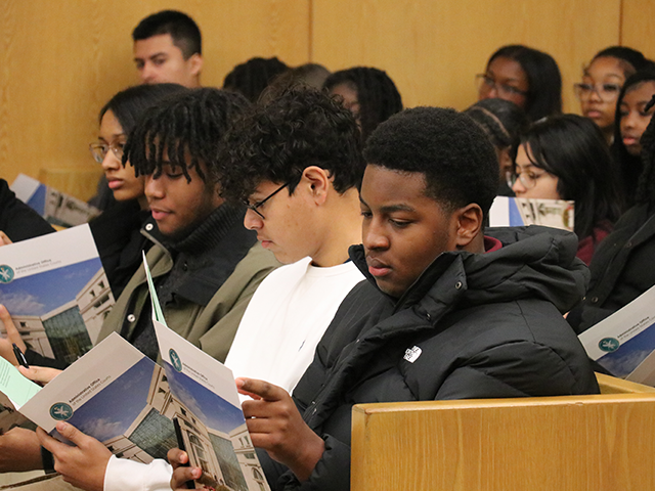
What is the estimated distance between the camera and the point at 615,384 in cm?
304

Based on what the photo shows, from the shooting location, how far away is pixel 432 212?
110 inches

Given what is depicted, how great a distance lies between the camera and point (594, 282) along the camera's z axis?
513cm

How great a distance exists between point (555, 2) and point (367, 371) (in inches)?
316

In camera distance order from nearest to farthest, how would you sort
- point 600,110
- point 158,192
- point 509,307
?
point 509,307 → point 158,192 → point 600,110

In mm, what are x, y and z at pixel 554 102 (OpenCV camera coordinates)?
(1240, -781, 8996)

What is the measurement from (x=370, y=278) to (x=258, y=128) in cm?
87

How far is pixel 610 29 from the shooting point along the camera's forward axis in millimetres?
10666

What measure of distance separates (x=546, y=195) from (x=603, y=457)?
11.3 ft

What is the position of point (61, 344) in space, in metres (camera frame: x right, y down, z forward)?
(-0.79, 0.30, 4.93)

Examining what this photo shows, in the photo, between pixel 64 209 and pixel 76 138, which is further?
pixel 76 138

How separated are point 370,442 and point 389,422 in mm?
39

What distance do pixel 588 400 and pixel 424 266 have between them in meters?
0.44

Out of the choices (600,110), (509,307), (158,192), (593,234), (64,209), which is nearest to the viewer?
(509,307)

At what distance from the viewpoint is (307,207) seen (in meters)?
3.73

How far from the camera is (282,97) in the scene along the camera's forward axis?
3950 mm

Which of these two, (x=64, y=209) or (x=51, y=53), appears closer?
(x=64, y=209)

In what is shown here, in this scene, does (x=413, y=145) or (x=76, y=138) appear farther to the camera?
(x=76, y=138)

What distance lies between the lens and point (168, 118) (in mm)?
4665

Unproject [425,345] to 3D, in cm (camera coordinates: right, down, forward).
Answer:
(16, 17, 274)

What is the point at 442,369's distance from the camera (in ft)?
8.53

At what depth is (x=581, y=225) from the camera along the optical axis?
5.89m

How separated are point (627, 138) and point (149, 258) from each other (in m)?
2.44
